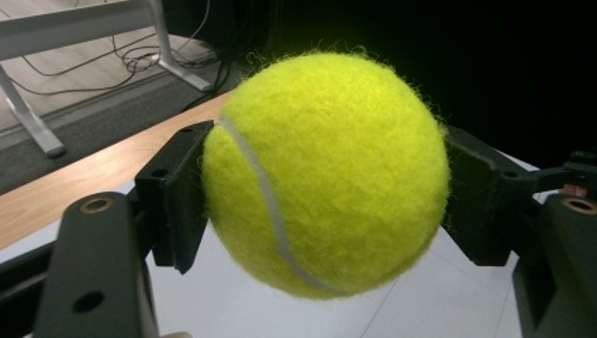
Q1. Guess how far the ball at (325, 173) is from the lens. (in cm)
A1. 7.0

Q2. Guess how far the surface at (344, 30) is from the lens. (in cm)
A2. 131.7

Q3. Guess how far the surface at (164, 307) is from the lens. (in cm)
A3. 25.7

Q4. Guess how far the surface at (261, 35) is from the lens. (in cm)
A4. 164.9

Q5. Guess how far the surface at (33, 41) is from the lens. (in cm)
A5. 134.1

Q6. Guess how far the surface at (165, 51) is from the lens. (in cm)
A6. 178.6

